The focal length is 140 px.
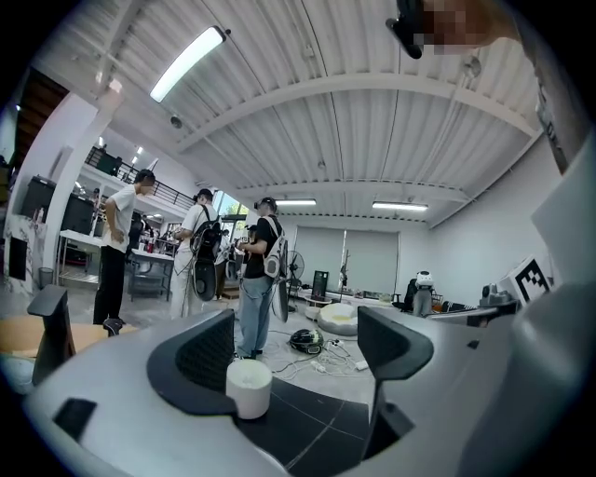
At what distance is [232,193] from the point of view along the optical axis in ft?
11.463

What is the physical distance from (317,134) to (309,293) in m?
4.002

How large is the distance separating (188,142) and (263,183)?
6.076 ft

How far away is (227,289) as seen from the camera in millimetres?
3455

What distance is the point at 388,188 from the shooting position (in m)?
2.362

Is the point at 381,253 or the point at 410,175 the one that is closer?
the point at 410,175

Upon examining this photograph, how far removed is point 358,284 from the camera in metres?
4.061

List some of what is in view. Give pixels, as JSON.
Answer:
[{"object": "cup", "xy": [249, 387]}]

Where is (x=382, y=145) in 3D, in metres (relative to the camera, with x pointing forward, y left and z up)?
(1.644, -1.228, 1.356)

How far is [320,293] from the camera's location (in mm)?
3750

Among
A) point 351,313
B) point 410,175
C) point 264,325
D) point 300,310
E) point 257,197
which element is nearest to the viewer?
point 264,325

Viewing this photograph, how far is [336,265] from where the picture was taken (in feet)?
14.351

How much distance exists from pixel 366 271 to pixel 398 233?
159.7 centimetres

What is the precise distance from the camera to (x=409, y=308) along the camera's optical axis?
2.921m

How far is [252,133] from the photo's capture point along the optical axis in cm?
181.9

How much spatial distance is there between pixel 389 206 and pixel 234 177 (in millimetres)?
3544

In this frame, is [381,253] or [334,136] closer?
[334,136]

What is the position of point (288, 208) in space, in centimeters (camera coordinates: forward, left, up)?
(457.2, 31.7, 101.5)
